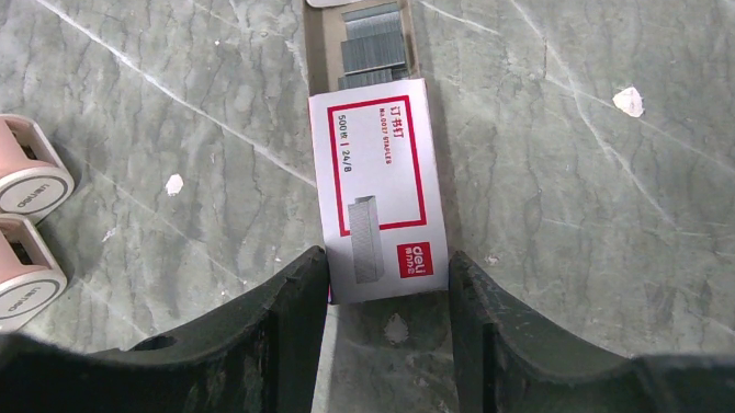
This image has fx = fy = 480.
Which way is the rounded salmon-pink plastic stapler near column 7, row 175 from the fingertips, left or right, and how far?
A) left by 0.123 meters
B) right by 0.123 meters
A
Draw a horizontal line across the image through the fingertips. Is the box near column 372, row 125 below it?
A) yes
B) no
B
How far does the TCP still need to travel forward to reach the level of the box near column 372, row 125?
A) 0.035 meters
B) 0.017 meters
A
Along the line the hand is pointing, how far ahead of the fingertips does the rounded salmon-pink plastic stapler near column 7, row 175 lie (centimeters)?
2.0 centimeters
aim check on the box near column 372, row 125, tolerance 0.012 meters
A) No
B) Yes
A
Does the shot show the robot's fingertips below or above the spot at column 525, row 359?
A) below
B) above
B
